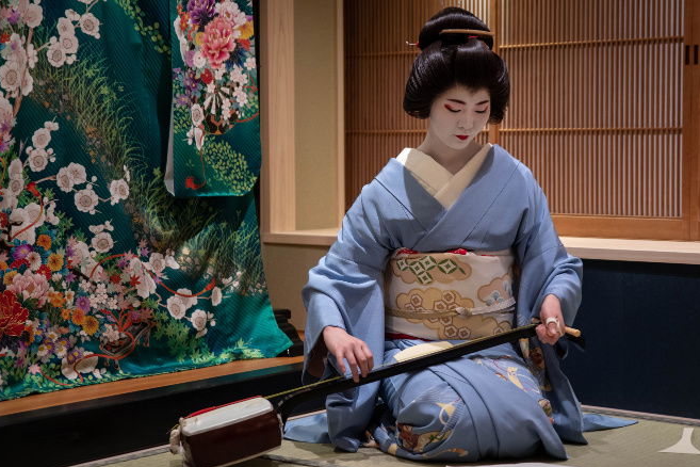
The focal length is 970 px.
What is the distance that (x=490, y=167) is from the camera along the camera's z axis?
9.61 feet

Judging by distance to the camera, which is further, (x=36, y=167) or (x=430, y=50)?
(x=36, y=167)

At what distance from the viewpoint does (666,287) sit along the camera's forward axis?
3.59m

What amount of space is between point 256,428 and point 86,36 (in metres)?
1.81

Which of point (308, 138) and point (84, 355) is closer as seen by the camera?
point (84, 355)

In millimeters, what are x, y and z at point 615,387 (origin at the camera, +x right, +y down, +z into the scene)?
(1020, 592, 3731)

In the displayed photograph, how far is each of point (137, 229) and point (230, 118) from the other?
2.15ft

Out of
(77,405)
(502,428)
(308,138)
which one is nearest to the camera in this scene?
(502,428)

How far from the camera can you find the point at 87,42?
3697 millimetres

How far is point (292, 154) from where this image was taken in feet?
16.0

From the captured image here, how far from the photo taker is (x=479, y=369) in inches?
107

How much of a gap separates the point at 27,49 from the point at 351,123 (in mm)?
2192

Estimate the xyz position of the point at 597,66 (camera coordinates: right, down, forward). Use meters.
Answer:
(1.16, -0.78, 4.55)

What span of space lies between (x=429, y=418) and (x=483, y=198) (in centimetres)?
67

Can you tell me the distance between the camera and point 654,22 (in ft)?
14.4

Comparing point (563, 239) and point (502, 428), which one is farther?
point (563, 239)

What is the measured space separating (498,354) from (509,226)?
1.24 ft

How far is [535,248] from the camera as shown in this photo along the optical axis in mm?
2908

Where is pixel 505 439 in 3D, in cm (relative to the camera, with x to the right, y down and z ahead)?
(42, 56, 263)

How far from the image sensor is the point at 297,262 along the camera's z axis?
468cm

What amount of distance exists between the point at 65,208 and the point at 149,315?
0.56 metres

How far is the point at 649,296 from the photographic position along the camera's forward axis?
143 inches

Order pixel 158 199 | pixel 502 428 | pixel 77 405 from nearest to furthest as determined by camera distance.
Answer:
pixel 502 428, pixel 77 405, pixel 158 199
